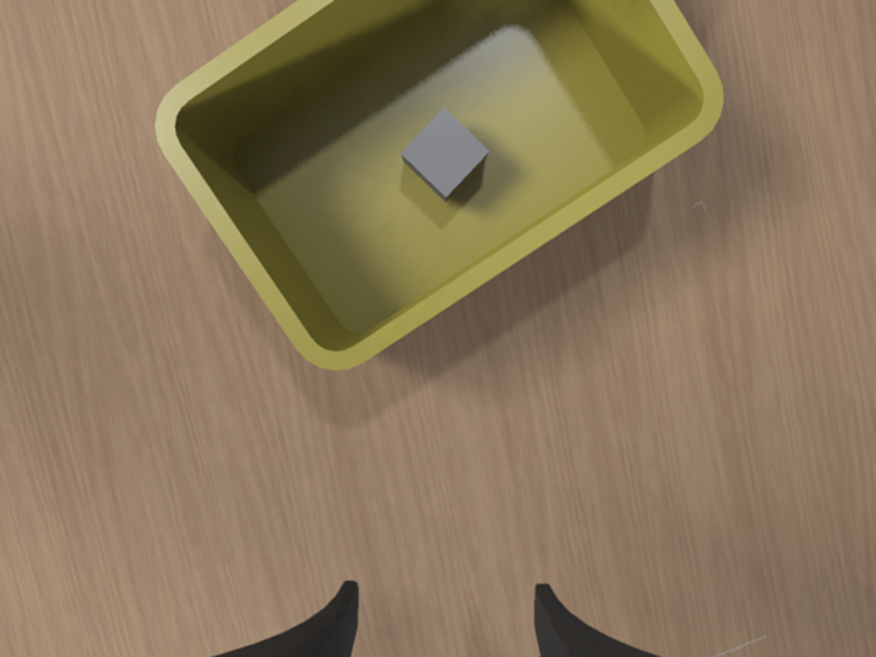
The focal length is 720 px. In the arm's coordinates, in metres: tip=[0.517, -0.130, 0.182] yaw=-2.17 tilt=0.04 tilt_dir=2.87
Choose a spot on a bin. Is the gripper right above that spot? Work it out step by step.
Bin: at (365, 89)
Where the gripper would land: (443, 463)
Gap right in the picture ~ -0.027 m
Gap up in the picture ~ 0.127 m
Picture right, in the arm's axes = (cos(yaw), sin(yaw)) = (cos(-2.17), sin(-2.17)) = (-0.564, -0.826)
Picture up, in the arm's axes = (-sin(yaw), cos(yaw)) = (0.826, -0.564)
Move = gap right * picture right + gap up * picture up = -0.027 * (-0.564, -0.826) + 0.127 * (0.826, -0.564) = (0.120, -0.049) m
Goal = tip + move = (0.517, -0.130) + (0.120, -0.049) = (0.637, -0.179) m
Length of the move = sqrt(0.120**2 + (-0.049)**2) = 0.130 m
Lined up (within 0.02 m)? 0.130 >= 0.02, so no
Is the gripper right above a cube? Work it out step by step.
Cube: at (444, 155)
Where the gripper would land: (443, 463)
Gap right in the picture ~ -0.001 m
Gap up in the picture ~ 0.102 m
Picture right, in the arm's axes = (cos(yaw), sin(yaw)) = (cos(-2.17), sin(-2.17)) = (-0.564, -0.826)
Picture up, in the arm's axes = (-sin(yaw), cos(yaw)) = (0.826, -0.564)
Move = gap right * picture right + gap up * picture up = -0.001 * (-0.564, -0.826) + 0.102 * (0.826, -0.564) = (0.085, -0.057) m
Goal = tip + move = (0.517, -0.130) + (0.085, -0.057) = (0.602, -0.187) m
Length of the move = sqrt(0.085**2 + (-0.057)**2) = 0.102 m
Lined up (within 0.02 m)? 0.102 >= 0.02, so no
